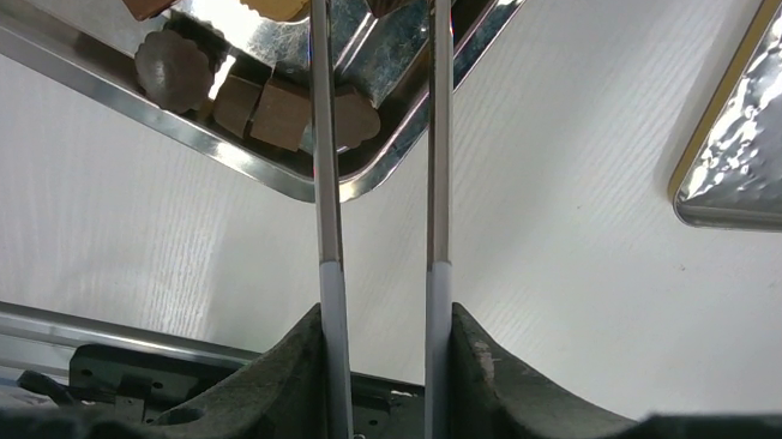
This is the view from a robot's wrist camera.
In the left-right direction, the brown chunk at x=236, y=98 is displaced from the claw by 59 mm to the left.
Along the tool axis, the brown chunk at x=236, y=98 sits beyond the tool tip by 92 mm.
The left-right offset of the steel tray at x=32, y=4 with respect to the end effector is 132 mm to the left.
Along where the gripper points, the separation between its tips and the steel tray at x=32, y=4 is 110 mm.
